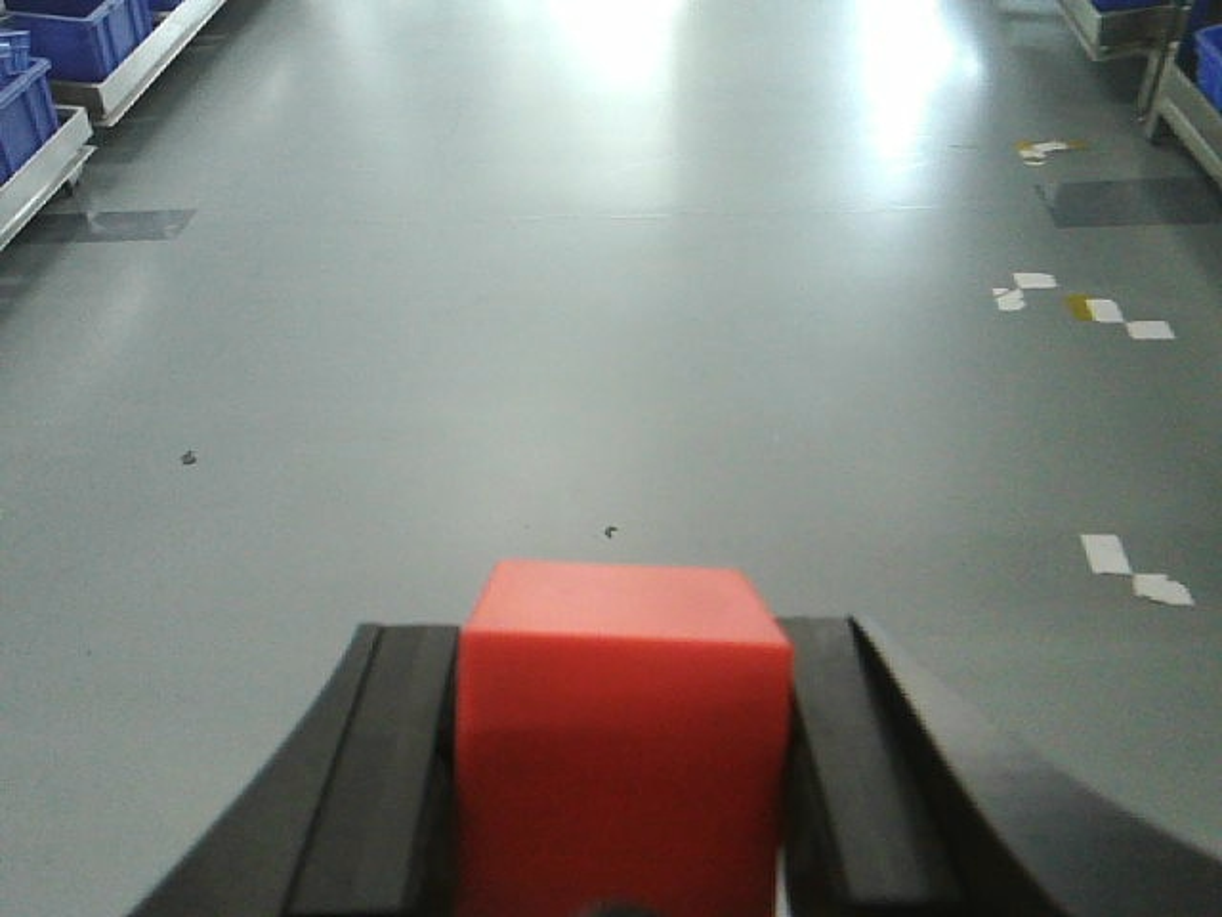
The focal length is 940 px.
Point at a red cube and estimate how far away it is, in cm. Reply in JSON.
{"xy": [621, 740], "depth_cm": 9.5}
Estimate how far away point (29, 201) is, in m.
1.977
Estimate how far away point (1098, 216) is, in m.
1.929
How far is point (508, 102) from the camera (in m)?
2.532
